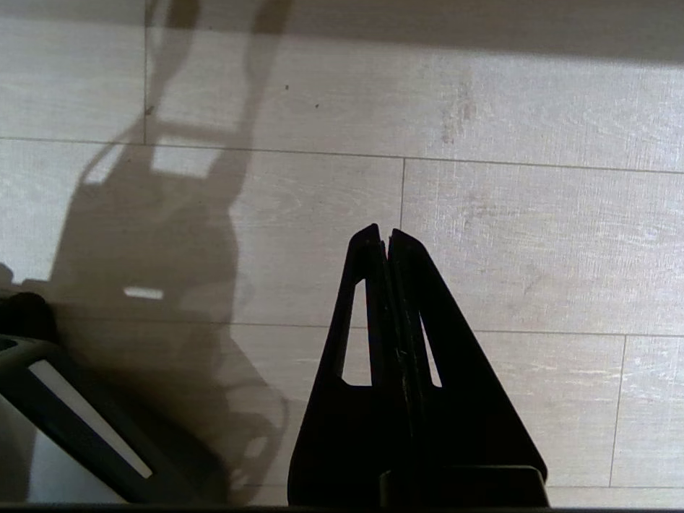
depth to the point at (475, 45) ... 0.52 m
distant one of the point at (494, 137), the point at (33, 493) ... The point at (494, 137)
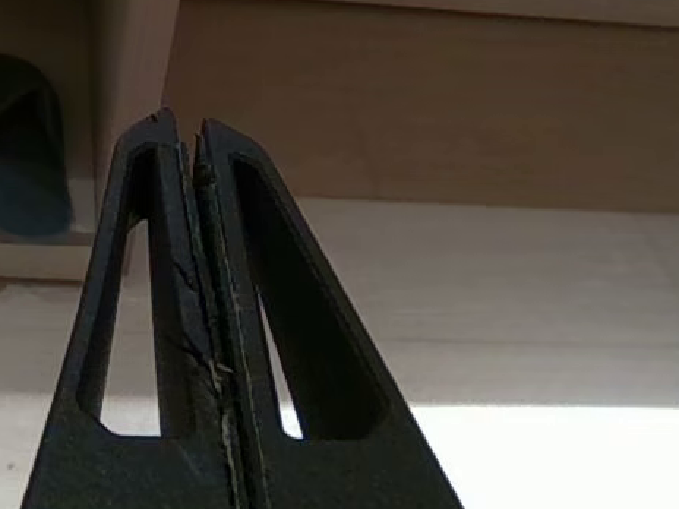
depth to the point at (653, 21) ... 1.52 m
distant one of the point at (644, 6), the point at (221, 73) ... The point at (644, 6)
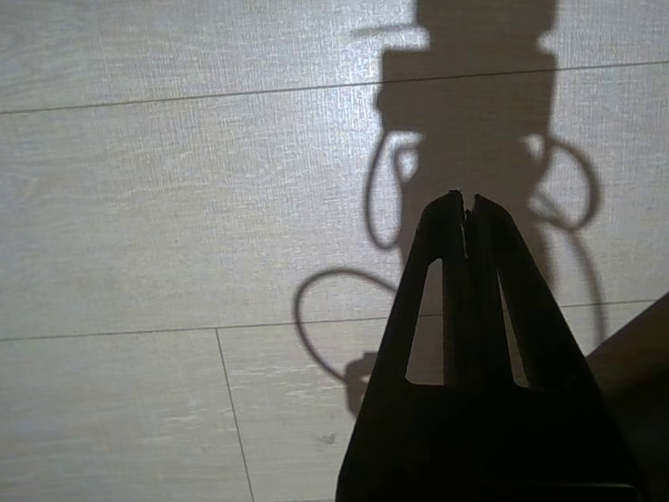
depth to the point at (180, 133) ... 0.47 m
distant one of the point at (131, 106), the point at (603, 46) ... The point at (131, 106)
